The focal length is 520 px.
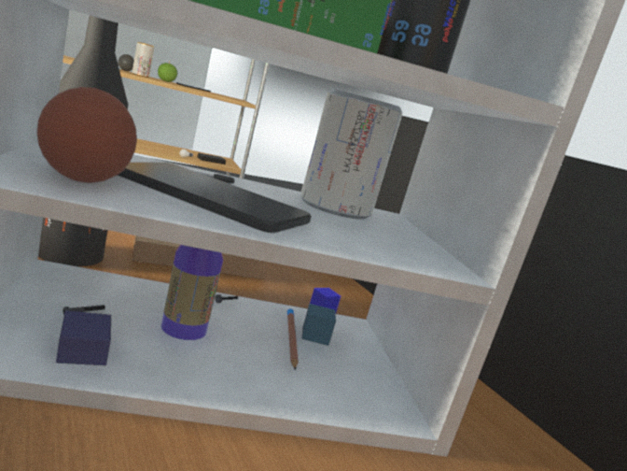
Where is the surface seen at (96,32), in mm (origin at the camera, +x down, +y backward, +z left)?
(-210, -523, 224)

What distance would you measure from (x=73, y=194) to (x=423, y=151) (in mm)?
361

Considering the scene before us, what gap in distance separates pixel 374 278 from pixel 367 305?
1.132 feet

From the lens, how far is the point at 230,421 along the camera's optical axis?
380 millimetres

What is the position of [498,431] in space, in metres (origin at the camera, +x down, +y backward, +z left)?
(0.179, -0.482, -0.169)

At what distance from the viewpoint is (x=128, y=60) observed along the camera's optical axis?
6.622 ft

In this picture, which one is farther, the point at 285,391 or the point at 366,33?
the point at 285,391

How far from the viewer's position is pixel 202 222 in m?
0.348

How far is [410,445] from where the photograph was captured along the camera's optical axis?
41.3cm

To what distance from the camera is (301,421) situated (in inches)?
15.37

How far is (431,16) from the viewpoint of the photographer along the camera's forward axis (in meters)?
0.406

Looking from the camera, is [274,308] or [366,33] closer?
[366,33]

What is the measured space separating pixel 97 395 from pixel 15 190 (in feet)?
0.497

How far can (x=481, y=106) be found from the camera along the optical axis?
34.1cm

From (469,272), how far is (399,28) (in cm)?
20.1

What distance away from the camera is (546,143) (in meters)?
0.361

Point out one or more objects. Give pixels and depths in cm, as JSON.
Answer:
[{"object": "block", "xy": [84, 338], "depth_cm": 37.5}, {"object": "pencil", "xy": [292, 338], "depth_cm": 50.1}, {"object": "bottle", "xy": [191, 292], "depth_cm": 44.5}, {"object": "phone", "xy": [216, 196], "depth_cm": 39.7}]
